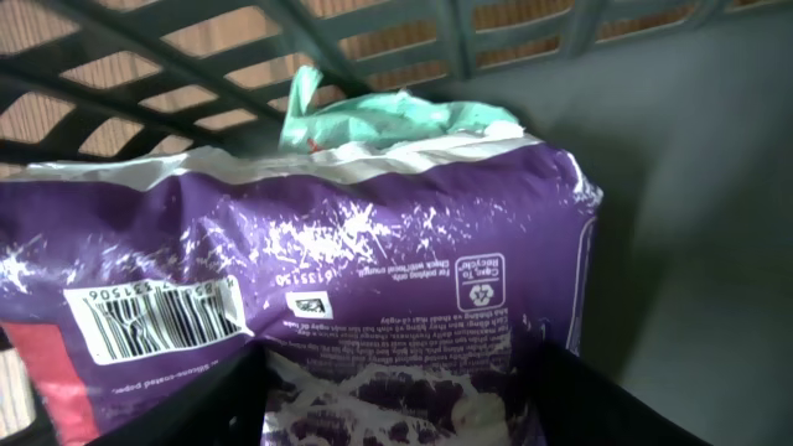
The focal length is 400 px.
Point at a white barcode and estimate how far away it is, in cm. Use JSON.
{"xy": [146, 317], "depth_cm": 8.5}
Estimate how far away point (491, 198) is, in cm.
8.2
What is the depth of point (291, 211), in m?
0.08
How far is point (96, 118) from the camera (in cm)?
12.3
